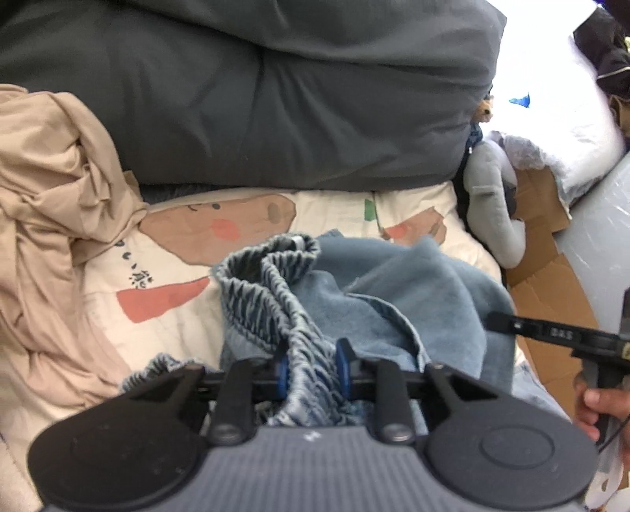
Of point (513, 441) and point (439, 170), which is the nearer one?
point (513, 441)

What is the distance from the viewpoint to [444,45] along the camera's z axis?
297 mm

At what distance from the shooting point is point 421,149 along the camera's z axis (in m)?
0.442

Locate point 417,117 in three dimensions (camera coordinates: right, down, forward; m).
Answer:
(0.162, -0.249, 0.395)

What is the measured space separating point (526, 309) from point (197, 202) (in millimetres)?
828

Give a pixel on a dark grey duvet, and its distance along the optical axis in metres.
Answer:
[275, 98], 0.299 metres

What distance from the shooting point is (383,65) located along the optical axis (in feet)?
1.004

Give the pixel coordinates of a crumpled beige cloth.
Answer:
(50,165)

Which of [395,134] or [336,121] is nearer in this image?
[336,121]

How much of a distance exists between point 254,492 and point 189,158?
1.083 feet

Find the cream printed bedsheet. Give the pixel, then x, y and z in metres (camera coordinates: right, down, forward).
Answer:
(173, 275), at (-0.147, 0.004, 0.267)

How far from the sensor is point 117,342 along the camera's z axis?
195 mm

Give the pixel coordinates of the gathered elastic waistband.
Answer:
[268,275]

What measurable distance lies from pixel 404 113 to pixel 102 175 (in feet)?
1.341

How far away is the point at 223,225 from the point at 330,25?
0.909 ft

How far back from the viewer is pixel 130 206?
25.4 centimetres

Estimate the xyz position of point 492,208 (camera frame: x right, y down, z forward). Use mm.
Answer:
(344, -124, 481)

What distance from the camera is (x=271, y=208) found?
0.379 m

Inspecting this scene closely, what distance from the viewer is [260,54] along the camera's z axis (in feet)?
0.843

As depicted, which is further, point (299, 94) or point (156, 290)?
point (299, 94)

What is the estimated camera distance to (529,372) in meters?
0.472
